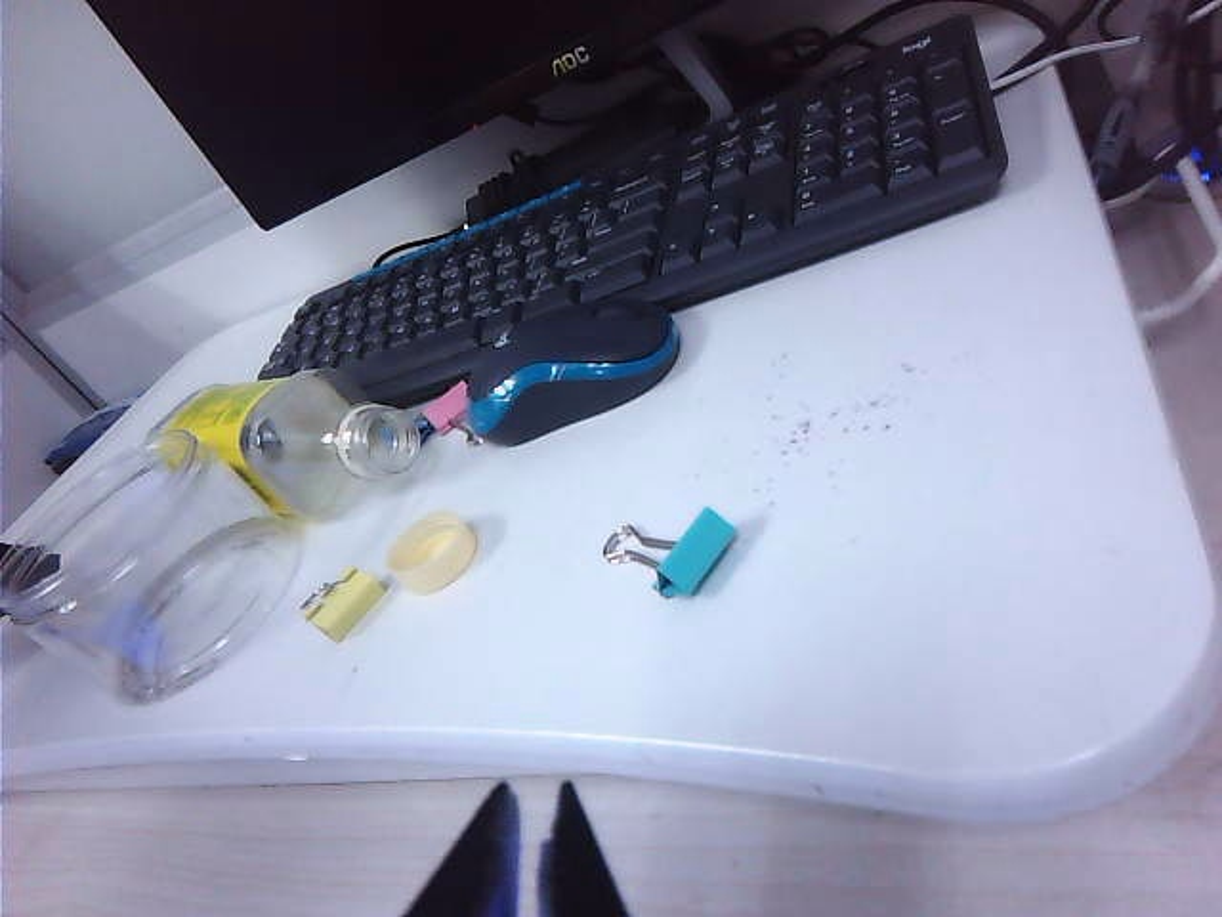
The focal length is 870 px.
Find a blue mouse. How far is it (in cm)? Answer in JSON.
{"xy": [566, 367], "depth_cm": 34.4}
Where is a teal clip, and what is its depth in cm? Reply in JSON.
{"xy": [694, 554], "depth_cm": 24.7}
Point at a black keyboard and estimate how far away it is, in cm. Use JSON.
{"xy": [846, 161], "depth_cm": 36.6}
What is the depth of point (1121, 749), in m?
0.17
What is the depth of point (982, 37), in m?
0.45
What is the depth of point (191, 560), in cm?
34.9
